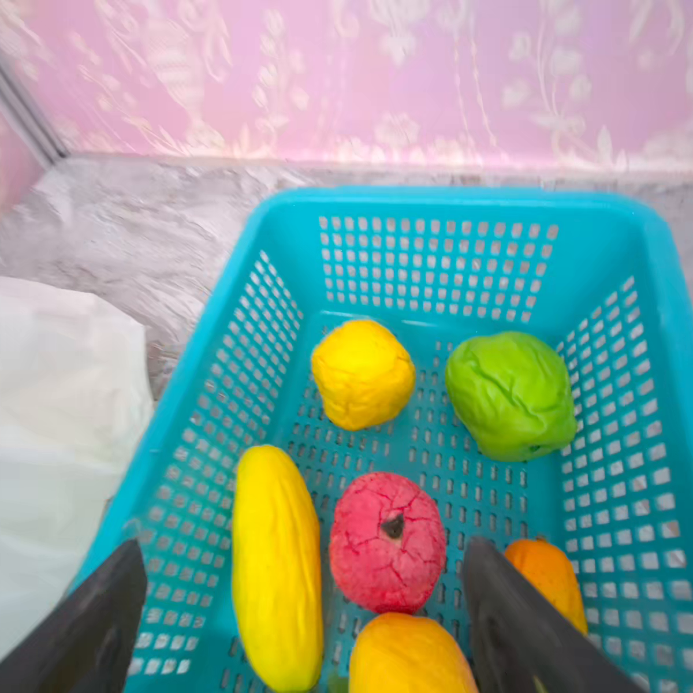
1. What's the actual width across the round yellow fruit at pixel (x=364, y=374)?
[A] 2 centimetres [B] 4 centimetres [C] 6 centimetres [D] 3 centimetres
[C] 6 centimetres
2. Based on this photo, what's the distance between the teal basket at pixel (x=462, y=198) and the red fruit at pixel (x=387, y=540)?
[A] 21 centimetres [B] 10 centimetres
[A] 21 centimetres
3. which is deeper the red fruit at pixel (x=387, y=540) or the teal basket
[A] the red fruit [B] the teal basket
[B] the teal basket
